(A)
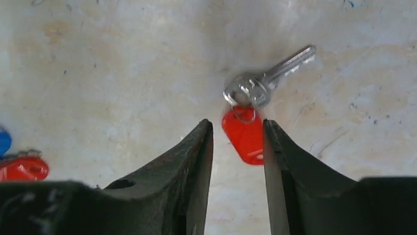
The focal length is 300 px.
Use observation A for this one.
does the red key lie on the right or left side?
Left.
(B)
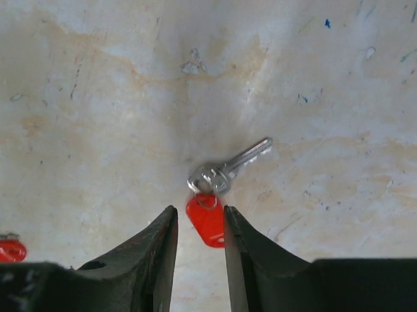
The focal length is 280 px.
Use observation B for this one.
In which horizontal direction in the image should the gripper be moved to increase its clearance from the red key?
Right.
